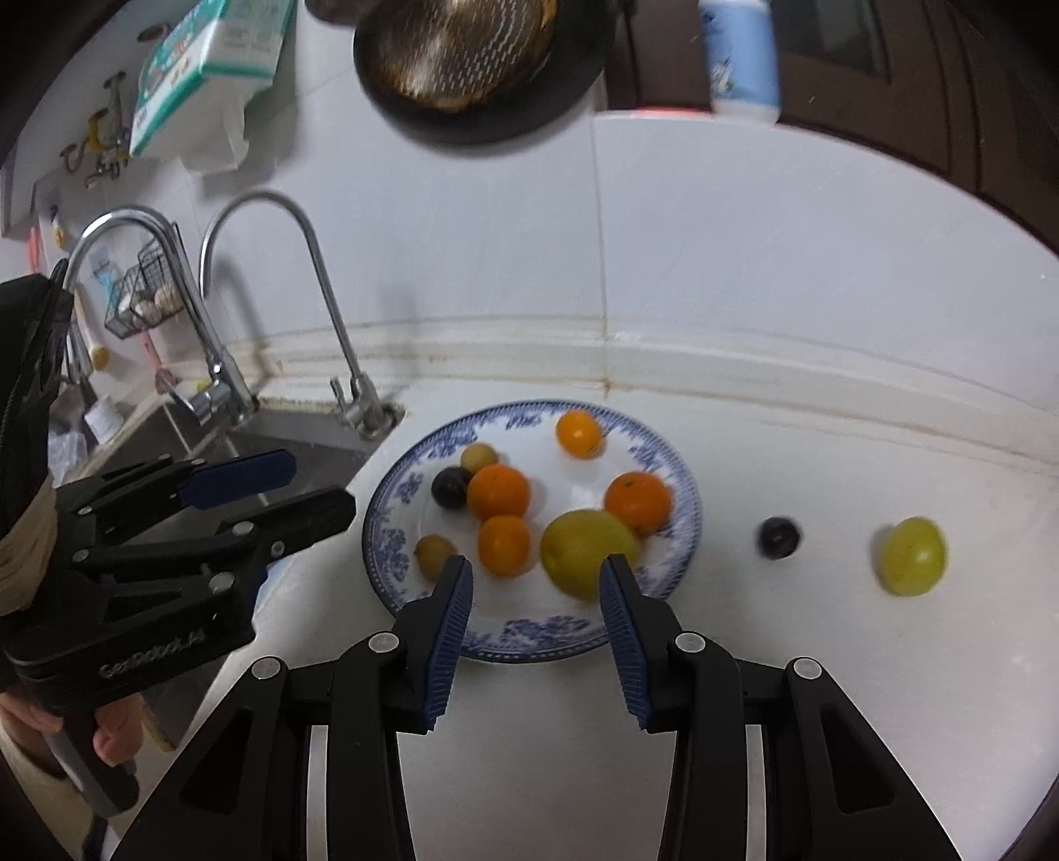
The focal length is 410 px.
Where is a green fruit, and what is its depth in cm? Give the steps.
Pixel: (579, 539)
Edge pixels: (551, 579), (620, 521)
Size in the image = sqrt((620 - 551)^2 + (579 - 521)^2) = 90 px
True size: about 4.6 cm
Depth = focal length * true size / size in the image = 410 * 4.6 / 90 = 21.0 cm
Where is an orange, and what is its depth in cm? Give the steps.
Pixel: (637, 497)
Edge pixels: (614, 479), (666, 521)
Size in the image = sqrt((666 - 614)^2 + (521 - 479)^2) = 67 px
True size: about 3.9 cm
Depth = focal length * true size / size in the image = 410 * 3.9 / 67 = 23.9 cm
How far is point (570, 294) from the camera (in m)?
0.349
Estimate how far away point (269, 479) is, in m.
0.155
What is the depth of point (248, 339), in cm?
52.2
